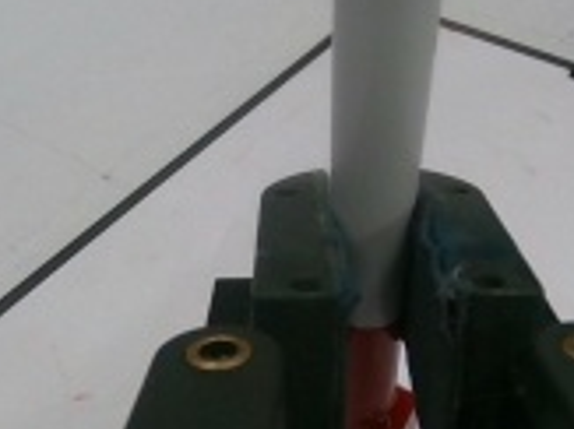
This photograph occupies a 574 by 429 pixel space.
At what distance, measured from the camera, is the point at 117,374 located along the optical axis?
149mm

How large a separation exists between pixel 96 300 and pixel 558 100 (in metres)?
0.130

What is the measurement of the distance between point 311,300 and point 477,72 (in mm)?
155

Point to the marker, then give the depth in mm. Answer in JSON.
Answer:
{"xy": [385, 79], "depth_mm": 86}

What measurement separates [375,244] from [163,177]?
103 millimetres

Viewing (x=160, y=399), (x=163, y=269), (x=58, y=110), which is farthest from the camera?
(x=58, y=110)

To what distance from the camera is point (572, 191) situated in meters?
0.180

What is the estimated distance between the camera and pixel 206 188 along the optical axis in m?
0.186

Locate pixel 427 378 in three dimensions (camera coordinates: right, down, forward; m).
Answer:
(0.016, 0.019, 0.087)

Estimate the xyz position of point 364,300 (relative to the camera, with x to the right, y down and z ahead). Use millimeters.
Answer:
(10, 11, 100)

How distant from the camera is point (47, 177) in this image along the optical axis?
19.8 cm

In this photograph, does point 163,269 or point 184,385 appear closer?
point 184,385

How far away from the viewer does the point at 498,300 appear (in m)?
0.077

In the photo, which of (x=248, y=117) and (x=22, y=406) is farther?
(x=248, y=117)

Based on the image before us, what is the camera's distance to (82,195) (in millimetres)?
193

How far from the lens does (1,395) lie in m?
0.147

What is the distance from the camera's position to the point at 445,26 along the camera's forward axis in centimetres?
23.3

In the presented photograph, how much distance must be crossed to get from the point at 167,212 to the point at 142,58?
2.85 inches
